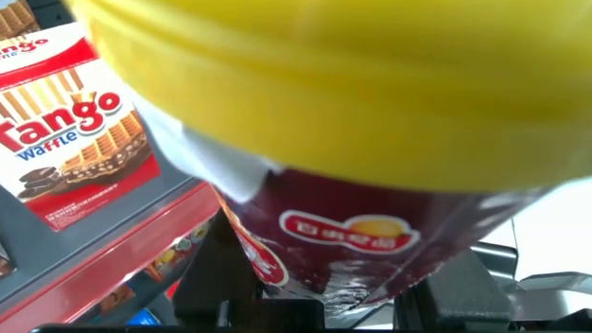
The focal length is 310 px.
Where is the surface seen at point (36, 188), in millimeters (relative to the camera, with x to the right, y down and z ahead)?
(-184, 16, 218)

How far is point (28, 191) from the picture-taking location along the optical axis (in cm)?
21.6

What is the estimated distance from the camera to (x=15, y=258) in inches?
9.46

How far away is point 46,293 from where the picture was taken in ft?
0.756

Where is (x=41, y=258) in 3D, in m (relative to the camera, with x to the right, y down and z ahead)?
(-0.202, 0.073, 0.242)

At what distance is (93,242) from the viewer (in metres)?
0.254

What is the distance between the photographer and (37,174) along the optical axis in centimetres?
21.2

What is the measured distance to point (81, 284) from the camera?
0.245 m

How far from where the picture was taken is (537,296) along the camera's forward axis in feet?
1.338

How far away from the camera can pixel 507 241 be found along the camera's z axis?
16.24 inches

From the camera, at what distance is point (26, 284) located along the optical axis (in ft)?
0.755

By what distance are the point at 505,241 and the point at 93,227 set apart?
0.484 metres

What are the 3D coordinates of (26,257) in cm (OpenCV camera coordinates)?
(-21.3, 7.2, 24.1)
